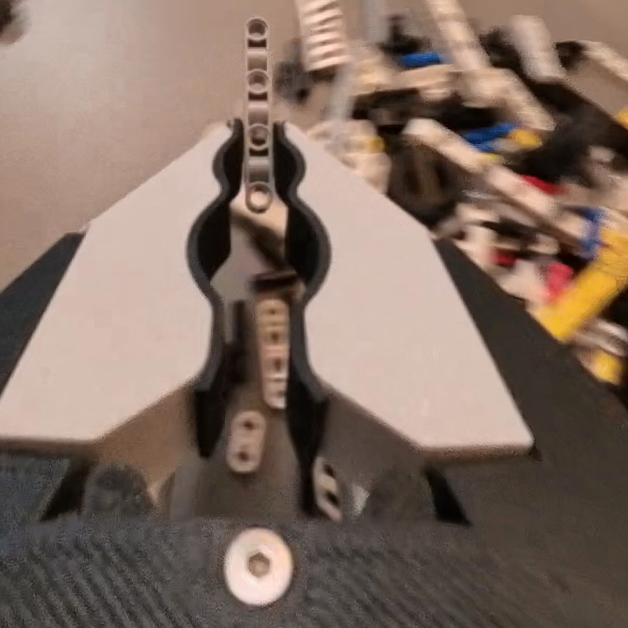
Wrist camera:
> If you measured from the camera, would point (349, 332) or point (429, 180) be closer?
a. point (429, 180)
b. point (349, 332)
b. point (349, 332)
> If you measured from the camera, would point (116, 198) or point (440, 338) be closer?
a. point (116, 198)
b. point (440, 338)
b. point (440, 338)
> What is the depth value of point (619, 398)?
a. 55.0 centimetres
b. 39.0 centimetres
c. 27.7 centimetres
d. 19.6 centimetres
d. 19.6 centimetres
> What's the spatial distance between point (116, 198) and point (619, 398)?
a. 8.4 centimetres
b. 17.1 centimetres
b. 17.1 centimetres
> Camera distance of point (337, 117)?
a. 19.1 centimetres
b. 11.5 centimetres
a. 19.1 centimetres
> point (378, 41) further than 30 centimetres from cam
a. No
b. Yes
a. No
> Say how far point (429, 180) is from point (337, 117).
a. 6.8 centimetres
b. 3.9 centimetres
b. 3.9 centimetres
